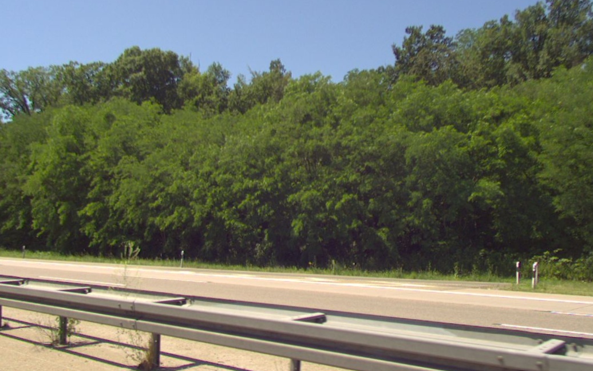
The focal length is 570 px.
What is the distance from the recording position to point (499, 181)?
1593 inches

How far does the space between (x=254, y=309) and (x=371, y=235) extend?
108 feet

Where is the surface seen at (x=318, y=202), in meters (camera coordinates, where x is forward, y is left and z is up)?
(38.88, -1.49, -1.17)

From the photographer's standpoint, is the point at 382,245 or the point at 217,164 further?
the point at 217,164

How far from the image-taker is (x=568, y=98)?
35.3m

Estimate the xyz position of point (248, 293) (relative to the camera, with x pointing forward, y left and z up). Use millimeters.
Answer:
(16908, 1443, -3151)

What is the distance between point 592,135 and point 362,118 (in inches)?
645

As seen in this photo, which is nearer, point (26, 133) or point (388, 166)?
point (388, 166)

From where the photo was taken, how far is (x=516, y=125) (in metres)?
38.6

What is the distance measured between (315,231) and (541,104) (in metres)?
18.0

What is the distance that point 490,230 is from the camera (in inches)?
1586

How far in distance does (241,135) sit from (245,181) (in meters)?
9.74

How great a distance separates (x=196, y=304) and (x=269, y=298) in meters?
2.99

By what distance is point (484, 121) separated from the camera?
3934 cm

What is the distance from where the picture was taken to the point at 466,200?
35463 millimetres

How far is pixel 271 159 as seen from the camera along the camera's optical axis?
4148 cm

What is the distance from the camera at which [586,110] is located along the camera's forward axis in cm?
3488

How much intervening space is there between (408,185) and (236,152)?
12283mm

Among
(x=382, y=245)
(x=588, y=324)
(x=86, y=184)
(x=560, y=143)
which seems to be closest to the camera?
(x=588, y=324)

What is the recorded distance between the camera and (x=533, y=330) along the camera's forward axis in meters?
9.95

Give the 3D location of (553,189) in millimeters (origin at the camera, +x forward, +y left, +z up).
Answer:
(39182, -17273, -290)

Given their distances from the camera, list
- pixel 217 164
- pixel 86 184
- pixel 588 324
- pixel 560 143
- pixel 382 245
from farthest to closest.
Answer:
pixel 86 184, pixel 217 164, pixel 382 245, pixel 560 143, pixel 588 324

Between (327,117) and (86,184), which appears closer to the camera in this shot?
(327,117)
